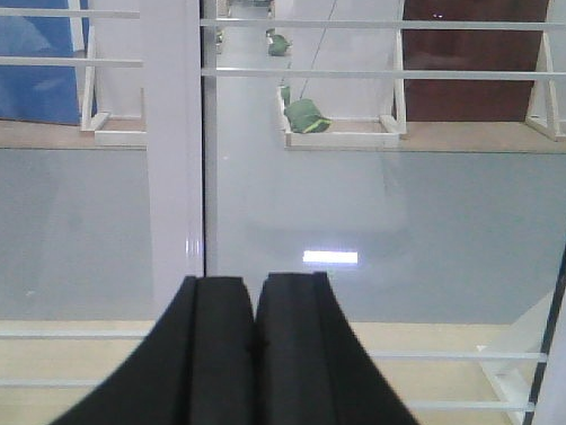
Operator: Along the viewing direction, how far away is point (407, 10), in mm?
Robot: 645
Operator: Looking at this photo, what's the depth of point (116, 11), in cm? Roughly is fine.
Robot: 59
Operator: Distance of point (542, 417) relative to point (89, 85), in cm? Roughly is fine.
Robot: 79
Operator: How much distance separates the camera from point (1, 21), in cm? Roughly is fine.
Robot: 66
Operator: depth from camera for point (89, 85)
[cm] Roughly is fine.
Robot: 66
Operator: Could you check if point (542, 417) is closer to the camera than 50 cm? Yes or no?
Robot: No
